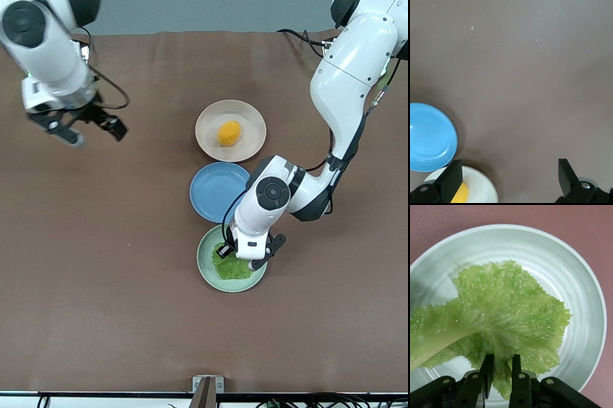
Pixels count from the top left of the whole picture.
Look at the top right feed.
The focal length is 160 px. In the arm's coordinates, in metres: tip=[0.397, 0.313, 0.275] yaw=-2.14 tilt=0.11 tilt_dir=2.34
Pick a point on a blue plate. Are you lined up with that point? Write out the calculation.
Blue plate: pixel (420, 137)
Where the gripper would land: (518, 101)
Error right in the image ≈ -0.270 m
Error up in the image ≈ -0.096 m
Image right, in the arm's axes = (cos(yaw), sin(yaw)) = (cos(-2.14), sin(-2.14)) = (-0.539, -0.842)
Image up, in the arm's axes = (-sin(yaw), cos(yaw)) = (0.842, -0.539)
Move = error right × image right + error up × image up = -0.270 × (-0.539, -0.842) + (-0.096) × (0.842, -0.539) = (0.065, 0.279) m
Goal = tip + move = (0.397, 0.313) + (0.065, 0.279) = (0.462, 0.592) m
Distance to move = √(0.065² + 0.279²) = 0.286 m
Lined up (within 0.02 m)? 0.286 ≥ 0.02, so no
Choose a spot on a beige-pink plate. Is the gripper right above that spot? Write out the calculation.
Beige-pink plate: pixel (484, 188)
Where the gripper would land: (518, 101)
Error right in the image ≈ -0.101 m
Error up in the image ≈ -0.254 m
Image right, in the arm's axes = (cos(yaw), sin(yaw)) = (cos(-2.14), sin(-2.14)) = (-0.539, -0.842)
Image up, in the arm's axes = (-sin(yaw), cos(yaw)) = (0.842, -0.539)
Move = error right × image right + error up × image up = -0.101 × (-0.539, -0.842) + (-0.254) × (0.842, -0.539) = (-0.159, 0.222) m
Goal = tip + move = (0.397, 0.313) + (-0.159, 0.222) = (0.238, 0.535) m
Distance to move = √((-0.159)² + 0.222²) = 0.273 m
Lined up (within 0.02 m)? 0.273 ≥ 0.02, so no
